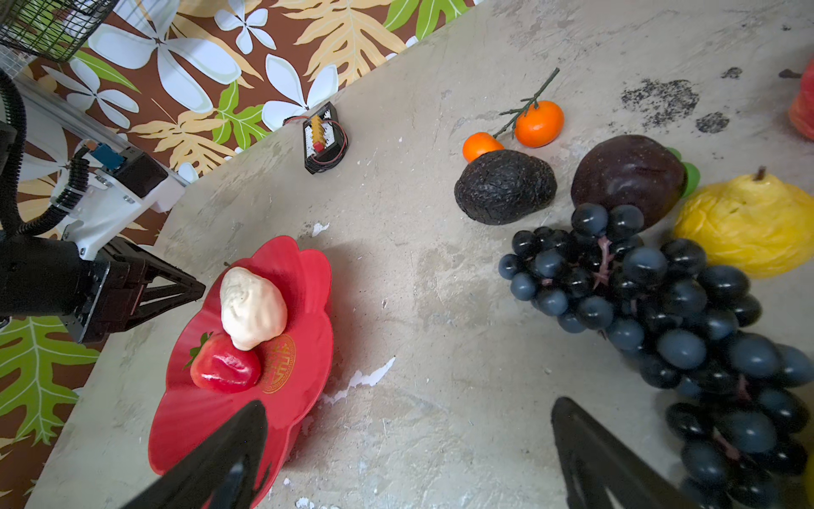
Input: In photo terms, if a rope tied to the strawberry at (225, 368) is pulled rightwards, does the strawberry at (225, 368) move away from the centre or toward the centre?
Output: Toward the centre.
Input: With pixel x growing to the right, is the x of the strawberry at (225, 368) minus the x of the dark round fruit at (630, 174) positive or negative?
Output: Negative.
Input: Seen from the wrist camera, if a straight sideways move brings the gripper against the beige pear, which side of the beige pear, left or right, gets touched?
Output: Right.
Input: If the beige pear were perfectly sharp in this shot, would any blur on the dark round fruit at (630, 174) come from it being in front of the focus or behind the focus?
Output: In front of the focus.
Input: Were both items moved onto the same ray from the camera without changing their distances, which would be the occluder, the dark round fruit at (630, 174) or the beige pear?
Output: The dark round fruit.
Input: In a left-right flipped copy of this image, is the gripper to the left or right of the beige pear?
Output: Left.
